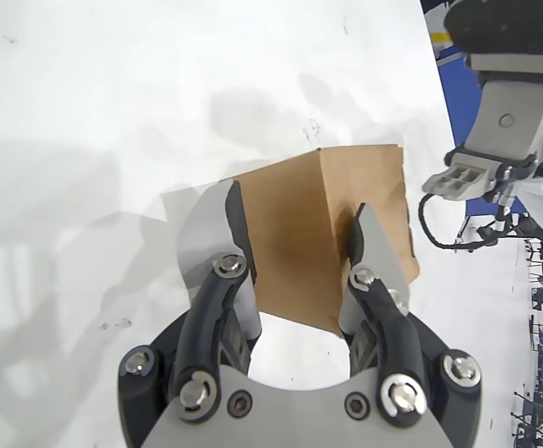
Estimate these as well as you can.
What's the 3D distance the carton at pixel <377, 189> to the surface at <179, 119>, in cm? 11.6
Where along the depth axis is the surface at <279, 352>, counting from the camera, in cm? 20.0
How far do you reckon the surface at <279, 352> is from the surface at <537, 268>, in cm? 709.4
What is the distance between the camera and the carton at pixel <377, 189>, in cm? 14.0
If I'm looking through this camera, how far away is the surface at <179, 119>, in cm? 15.8
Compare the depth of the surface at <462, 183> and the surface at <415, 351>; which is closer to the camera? surface at <415, 351>
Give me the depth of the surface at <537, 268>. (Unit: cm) 489.3
